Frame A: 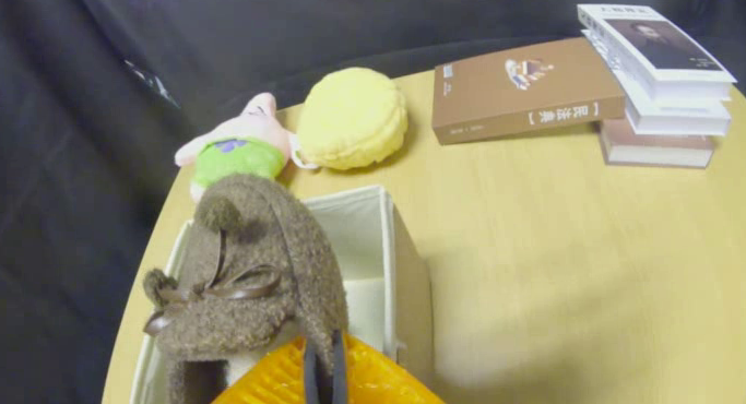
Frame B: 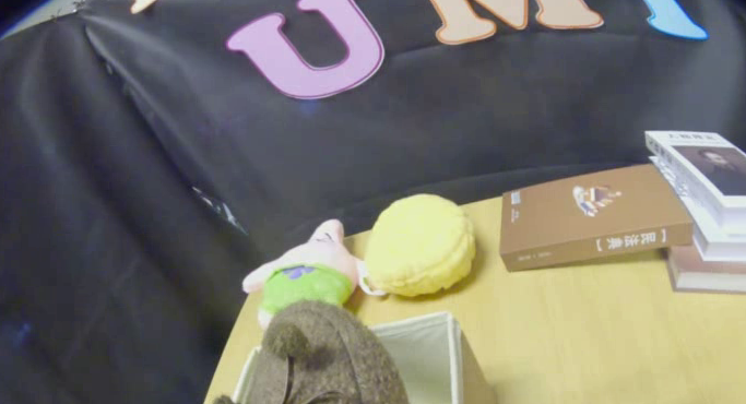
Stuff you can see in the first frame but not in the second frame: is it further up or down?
Down.
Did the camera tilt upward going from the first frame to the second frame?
Yes.
